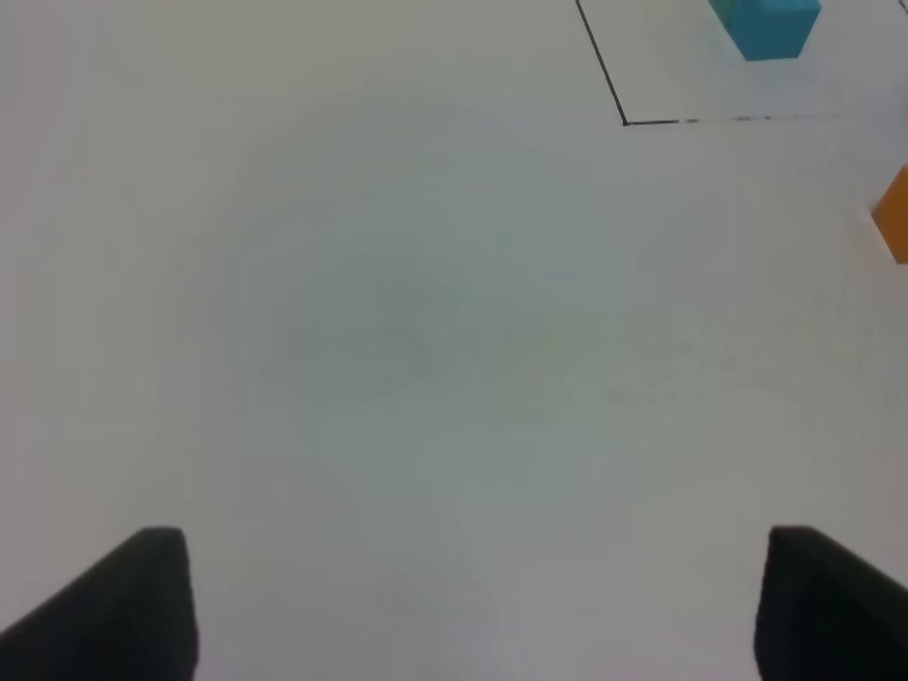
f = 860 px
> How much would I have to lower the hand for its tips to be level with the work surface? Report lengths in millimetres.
206 mm
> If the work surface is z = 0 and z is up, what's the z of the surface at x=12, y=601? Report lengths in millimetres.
0 mm
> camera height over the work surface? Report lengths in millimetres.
320 mm
